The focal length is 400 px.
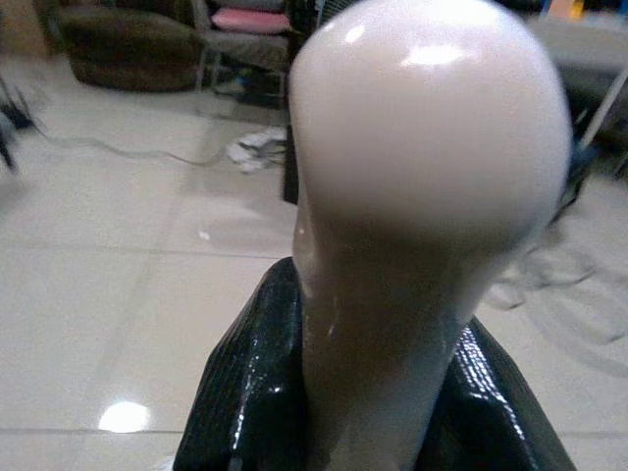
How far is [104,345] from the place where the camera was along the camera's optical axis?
2.697ft

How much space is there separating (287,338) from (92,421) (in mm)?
835

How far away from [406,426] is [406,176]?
0.04m

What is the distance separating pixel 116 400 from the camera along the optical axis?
29.43 inches

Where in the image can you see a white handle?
(422,196)

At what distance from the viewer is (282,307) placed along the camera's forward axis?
64mm

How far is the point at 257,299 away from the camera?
70 mm

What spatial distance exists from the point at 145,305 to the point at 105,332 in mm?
96

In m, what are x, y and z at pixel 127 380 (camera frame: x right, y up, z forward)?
(-0.371, -0.283, 0.778)

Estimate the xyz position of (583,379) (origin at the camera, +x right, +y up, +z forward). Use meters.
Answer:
(0.582, -0.314, 0.868)

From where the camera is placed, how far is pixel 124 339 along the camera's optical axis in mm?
836

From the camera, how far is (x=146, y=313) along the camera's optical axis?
88.6 centimetres

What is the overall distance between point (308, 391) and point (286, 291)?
0.052 ft

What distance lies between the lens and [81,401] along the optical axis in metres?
0.74

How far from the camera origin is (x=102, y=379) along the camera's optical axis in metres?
0.78
